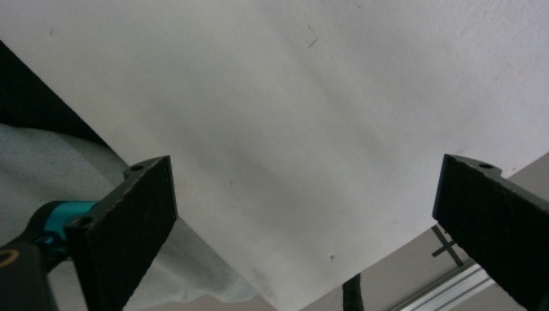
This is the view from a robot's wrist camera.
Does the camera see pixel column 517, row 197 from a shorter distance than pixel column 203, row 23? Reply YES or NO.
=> YES
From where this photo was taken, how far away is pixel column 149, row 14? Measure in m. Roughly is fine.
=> I'd say 0.12 m.
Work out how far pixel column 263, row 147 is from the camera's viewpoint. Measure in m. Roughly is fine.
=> Pixel column 263, row 147 sits about 0.13 m away.
